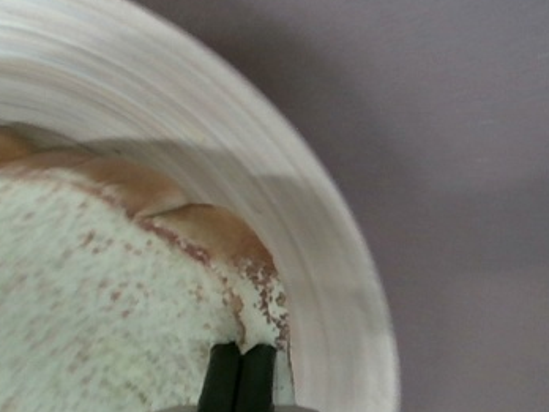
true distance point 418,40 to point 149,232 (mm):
117
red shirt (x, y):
no red shirt visible
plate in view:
YES
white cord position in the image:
not in view
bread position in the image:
74,280
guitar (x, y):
not in this picture
